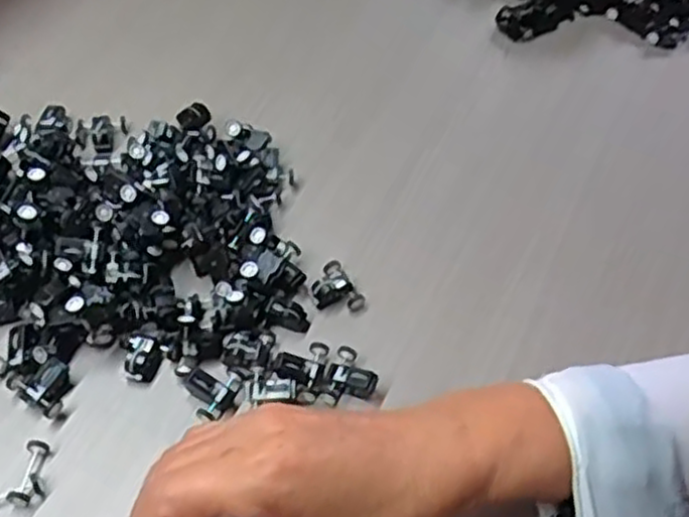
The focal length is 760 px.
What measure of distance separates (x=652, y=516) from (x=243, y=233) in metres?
0.26

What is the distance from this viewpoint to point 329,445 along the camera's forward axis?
0.28m

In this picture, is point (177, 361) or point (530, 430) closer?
point (530, 430)

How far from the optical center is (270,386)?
1.273 ft

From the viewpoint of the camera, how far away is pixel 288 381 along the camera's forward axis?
389 mm

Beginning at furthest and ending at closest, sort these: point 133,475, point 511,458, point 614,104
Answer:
point 614,104
point 133,475
point 511,458

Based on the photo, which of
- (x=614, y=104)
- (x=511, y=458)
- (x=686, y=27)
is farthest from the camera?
(x=614, y=104)

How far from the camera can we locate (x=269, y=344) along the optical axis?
0.41m

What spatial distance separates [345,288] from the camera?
1.416 ft

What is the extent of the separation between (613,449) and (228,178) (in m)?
0.27

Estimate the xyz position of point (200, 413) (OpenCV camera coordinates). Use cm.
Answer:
(-7.3, 7.9, 38.1)

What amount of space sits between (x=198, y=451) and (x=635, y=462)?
0.17 meters

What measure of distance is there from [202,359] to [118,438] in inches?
2.35

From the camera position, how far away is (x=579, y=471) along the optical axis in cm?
30.6

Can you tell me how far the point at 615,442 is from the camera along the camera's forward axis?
1.002ft

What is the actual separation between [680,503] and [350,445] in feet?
0.48

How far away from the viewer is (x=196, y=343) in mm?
402

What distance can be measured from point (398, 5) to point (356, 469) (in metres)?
0.50

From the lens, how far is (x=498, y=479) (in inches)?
11.85

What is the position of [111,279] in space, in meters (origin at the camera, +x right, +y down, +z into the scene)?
(-0.126, 0.012, 0.407)

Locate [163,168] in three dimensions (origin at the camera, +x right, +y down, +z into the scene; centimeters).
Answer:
(-11.0, -5.4, 46.2)

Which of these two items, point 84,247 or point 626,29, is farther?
point 626,29

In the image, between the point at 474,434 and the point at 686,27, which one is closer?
the point at 474,434
